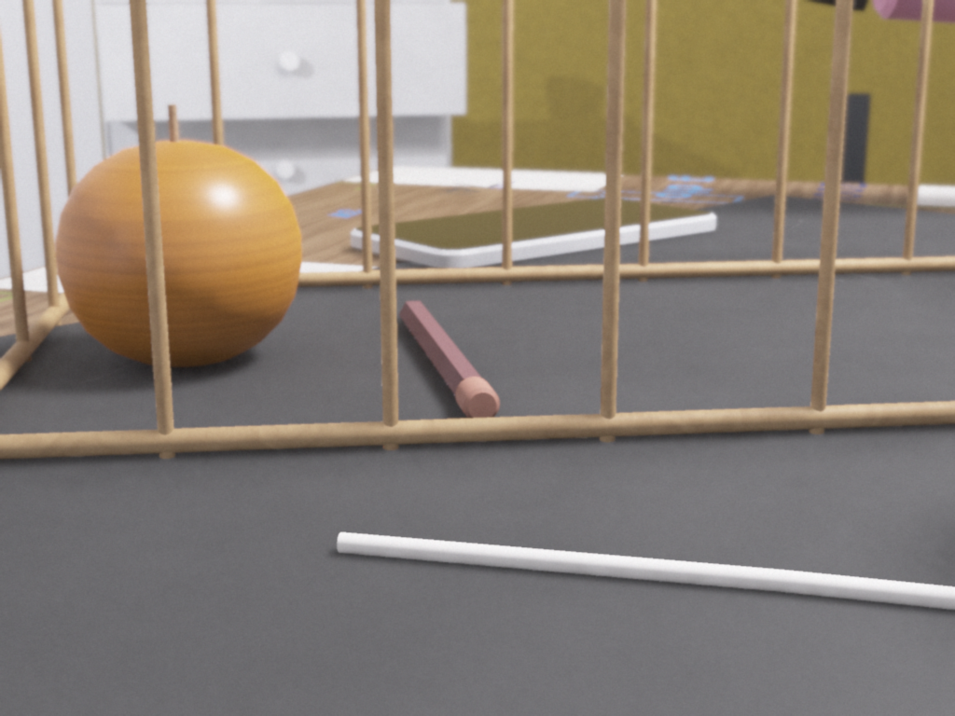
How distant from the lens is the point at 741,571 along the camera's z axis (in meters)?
0.230

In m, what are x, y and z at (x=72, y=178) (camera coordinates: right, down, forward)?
(-0.139, -0.062, 0.458)

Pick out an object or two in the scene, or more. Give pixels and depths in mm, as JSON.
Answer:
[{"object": "pencil", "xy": [450, 363], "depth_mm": 347}]

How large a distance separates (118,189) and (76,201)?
1.5 cm

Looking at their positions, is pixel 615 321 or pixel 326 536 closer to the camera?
pixel 326 536

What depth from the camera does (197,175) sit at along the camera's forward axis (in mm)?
348

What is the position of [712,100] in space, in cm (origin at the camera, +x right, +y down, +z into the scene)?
(59.0, -64.9, 336.1)

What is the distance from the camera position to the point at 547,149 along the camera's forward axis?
3.297 meters

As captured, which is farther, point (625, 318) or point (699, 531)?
point (625, 318)

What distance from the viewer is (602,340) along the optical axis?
1.000 feet

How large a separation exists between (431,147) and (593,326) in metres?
1.743

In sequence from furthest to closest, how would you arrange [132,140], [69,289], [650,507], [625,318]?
[132,140] > [625,318] > [69,289] > [650,507]

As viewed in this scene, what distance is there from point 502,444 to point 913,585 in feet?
0.360

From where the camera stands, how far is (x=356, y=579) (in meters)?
0.236

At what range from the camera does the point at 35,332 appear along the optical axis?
392mm

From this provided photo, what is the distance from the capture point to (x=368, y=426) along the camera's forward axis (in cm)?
30.3

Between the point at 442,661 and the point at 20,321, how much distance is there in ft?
0.720

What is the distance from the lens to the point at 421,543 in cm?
24.3
